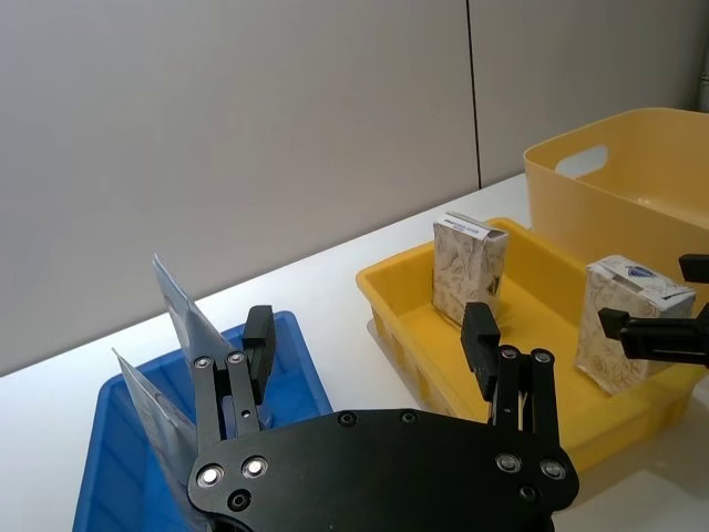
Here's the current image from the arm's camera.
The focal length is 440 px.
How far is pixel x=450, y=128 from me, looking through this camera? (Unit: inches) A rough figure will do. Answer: Around 25 inches.
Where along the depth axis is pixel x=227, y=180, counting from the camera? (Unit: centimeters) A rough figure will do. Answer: Around 52 centimeters.
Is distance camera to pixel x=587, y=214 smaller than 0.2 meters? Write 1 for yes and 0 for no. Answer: 0
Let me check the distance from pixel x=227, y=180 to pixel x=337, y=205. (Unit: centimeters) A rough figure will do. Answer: Around 16 centimeters.
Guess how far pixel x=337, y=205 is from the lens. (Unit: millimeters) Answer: Around 607 millimeters.
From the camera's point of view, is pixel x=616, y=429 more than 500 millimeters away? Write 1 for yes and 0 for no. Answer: 0
